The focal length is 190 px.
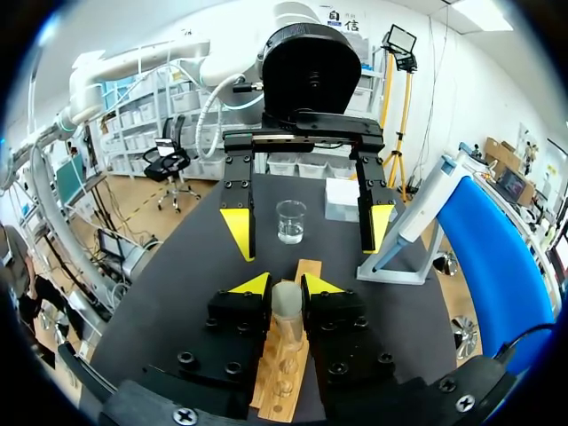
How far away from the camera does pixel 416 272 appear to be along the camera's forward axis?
32.4cm

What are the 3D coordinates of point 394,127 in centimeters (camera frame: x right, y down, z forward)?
(127.3, -95.1, 182.9)

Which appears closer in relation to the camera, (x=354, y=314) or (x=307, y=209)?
(x=354, y=314)

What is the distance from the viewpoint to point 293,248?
416mm

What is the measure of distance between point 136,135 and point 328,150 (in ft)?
9.136

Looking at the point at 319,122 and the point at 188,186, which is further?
the point at 188,186

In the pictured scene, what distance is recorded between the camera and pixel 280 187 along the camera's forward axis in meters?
0.648

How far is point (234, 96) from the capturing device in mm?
258

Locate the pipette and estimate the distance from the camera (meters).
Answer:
[422,209], 0.182 meters

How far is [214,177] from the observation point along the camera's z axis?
2.144m

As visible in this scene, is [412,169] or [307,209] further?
[412,169]

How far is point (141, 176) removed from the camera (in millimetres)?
2527

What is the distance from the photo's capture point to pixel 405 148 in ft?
6.431

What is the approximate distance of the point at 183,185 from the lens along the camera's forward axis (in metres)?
2.237

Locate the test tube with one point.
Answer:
(286, 306)

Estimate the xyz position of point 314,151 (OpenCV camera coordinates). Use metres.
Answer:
(0.260, -0.540, 1.751)

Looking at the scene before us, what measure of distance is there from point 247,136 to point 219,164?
2054mm

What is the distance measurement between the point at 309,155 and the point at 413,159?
55.25 inches

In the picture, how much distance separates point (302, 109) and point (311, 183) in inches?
21.54
